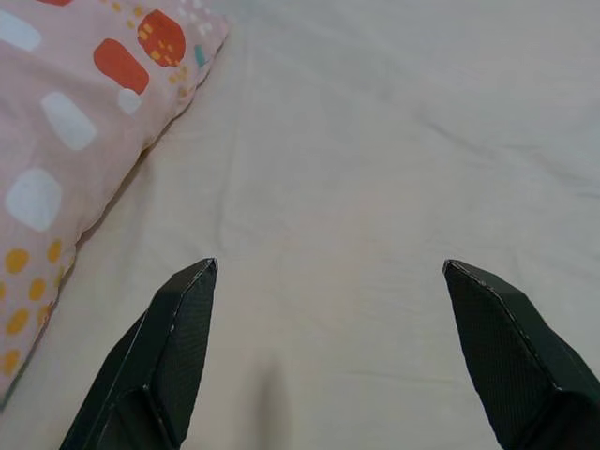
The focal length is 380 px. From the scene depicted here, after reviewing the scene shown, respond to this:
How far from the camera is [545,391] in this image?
0.067 meters

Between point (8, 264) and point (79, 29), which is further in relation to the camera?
point (79, 29)

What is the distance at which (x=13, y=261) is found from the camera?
23.6 cm

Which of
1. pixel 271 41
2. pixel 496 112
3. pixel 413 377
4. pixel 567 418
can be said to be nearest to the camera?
pixel 567 418

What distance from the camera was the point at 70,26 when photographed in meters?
0.302

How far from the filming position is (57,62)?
28.0 cm

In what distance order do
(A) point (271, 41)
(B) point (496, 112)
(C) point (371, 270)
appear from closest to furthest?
(C) point (371, 270) → (B) point (496, 112) → (A) point (271, 41)

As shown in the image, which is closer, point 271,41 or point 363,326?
point 363,326

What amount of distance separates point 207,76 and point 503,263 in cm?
37.1

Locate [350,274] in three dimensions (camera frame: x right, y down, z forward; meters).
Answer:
(0.036, 0.039, 0.277)

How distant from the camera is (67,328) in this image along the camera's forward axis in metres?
0.243

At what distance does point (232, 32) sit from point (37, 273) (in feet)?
1.351

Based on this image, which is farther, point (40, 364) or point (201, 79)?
point (201, 79)

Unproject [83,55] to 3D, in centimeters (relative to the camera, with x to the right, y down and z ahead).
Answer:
(-17.3, -13.1, 30.0)

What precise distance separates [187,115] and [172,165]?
7.8 cm

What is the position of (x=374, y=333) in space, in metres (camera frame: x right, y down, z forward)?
(0.048, 0.073, 0.247)

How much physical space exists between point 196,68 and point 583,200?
0.413 metres

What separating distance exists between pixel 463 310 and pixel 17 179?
26.9 cm

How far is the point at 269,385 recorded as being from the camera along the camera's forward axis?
0.226 meters

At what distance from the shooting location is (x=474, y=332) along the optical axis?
3.71 inches

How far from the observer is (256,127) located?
390 mm

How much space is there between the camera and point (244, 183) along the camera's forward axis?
1.100 feet

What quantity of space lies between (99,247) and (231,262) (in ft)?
0.329
